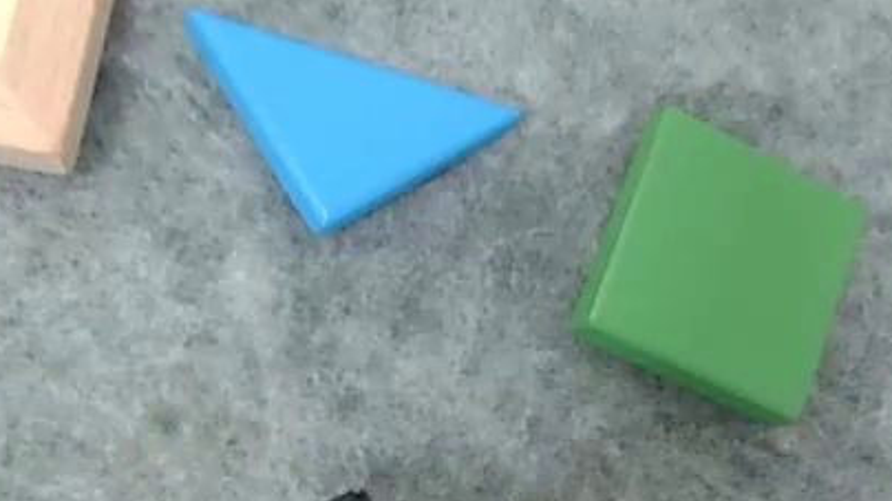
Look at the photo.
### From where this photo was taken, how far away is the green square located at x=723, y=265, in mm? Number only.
143

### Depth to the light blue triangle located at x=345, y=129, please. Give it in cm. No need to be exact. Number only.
14

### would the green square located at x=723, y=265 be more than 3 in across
No.

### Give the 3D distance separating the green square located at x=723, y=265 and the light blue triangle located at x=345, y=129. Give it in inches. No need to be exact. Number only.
2

